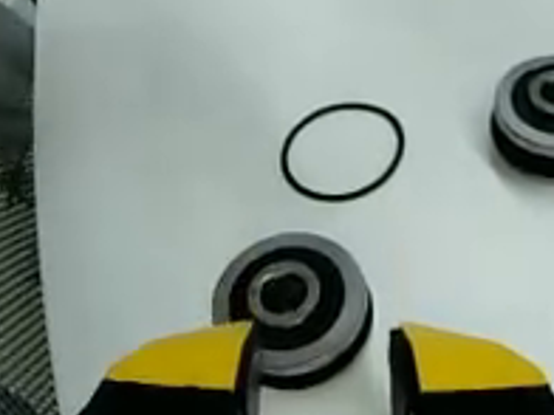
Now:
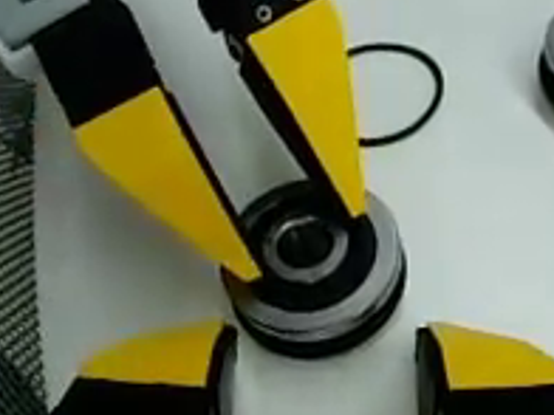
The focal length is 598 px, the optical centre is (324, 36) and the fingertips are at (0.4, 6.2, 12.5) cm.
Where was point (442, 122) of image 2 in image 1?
[403, 176]
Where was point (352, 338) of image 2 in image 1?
[325, 373]
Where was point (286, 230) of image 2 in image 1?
[267, 280]
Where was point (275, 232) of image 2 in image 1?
[257, 283]
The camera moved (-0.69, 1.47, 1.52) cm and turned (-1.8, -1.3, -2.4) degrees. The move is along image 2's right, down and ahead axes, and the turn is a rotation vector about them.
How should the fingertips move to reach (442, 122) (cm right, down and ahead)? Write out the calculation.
In image 1: (403, 176)
Lens distortion: small
Without the rotation = (403, 176) rotated by (1.8, 1.3, 2.4) degrees = (411, 160)
Disparity in y = 160 - 122 = 38 px
Pixels from centre = 160 - 36 = 124 px
Depth = (focal length * move down - pixels from centre * move ahead) / disparity = (598 * 1.47 - 124 * 1.52) / 38 = (879.06 - 188.48) / 38 = 690.58 / 38 = 18.2 cm
Right of the camera = (x - centre x) * depth / focal length = (442 - 324) * 18.2 / 598 = 3.6 cm
Down from the camera = (y - centre y) * depth / focal length = (122 - 36) * 18.2 / 598 = 2.6 cm
From the fingertips = (right, down, depth) - fingertips = (3.6, 2.6, 18.2) - (0.4, 6.2, 12.5) = (3.2, -3.6, 5.7) cm
Between the fingers? no
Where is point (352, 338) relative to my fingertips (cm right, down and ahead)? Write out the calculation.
In image 1: (325, 373)
Lens distortion: too large to triangulate
Estimated depth: about 12.0 cm
Right of the camera: about 0.6 cm
Down from the camera: about 6.7 cm
From the fingertips = (right, down, depth) - fingertips = (0.6, 6.7, 12.0) - (0.4, 6.2, 12.5) = (0.2, 0.5, -0.5) cm
Between the fingers? yes
